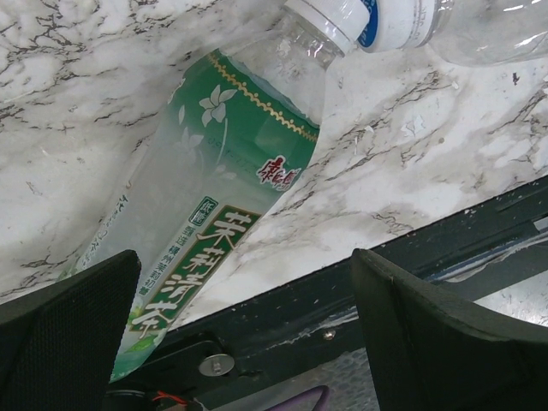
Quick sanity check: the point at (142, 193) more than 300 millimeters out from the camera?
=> No.
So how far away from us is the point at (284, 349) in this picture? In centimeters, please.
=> 32.6 centimeters.
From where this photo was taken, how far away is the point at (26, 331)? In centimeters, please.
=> 7.4 centimeters.
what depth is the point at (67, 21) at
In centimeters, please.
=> 15.1 centimeters.
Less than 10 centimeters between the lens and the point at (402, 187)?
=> No.
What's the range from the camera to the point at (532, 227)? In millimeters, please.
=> 317 millimeters.
